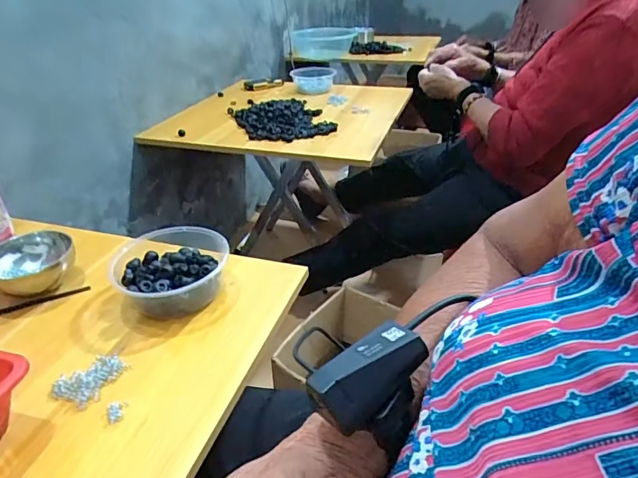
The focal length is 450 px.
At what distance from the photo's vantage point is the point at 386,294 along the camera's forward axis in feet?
4.441

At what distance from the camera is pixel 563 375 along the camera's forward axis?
0.576 feet

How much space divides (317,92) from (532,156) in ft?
2.220

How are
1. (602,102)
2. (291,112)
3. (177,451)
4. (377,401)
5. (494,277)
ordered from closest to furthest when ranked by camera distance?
(377,401) < (494,277) < (177,451) < (602,102) < (291,112)

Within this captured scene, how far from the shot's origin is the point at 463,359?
221 millimetres

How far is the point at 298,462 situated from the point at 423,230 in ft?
3.076

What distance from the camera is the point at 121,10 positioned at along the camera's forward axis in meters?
1.059

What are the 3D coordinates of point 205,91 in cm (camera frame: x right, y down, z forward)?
(-34.5, -44.8, 137.9)

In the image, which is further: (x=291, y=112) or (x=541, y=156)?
(x=291, y=112)

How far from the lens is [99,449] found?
41.2 centimetres

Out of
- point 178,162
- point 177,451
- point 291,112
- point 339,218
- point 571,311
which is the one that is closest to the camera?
point 571,311

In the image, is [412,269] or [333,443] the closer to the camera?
[333,443]

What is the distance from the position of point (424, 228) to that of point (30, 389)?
890mm

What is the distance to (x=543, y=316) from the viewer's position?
0.665ft

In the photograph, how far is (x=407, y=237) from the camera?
1152mm

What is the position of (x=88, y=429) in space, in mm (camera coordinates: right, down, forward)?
(-216, 178, 426)

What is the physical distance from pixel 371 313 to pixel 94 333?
601 mm

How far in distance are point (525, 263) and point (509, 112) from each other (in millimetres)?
710

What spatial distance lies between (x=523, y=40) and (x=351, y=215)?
0.997 m

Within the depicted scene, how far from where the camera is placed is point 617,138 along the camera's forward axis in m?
0.237

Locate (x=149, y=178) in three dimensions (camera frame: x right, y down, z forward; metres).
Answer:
(-0.435, -0.157, 1.166)

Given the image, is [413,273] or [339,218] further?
[339,218]

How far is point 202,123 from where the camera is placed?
110.3 cm
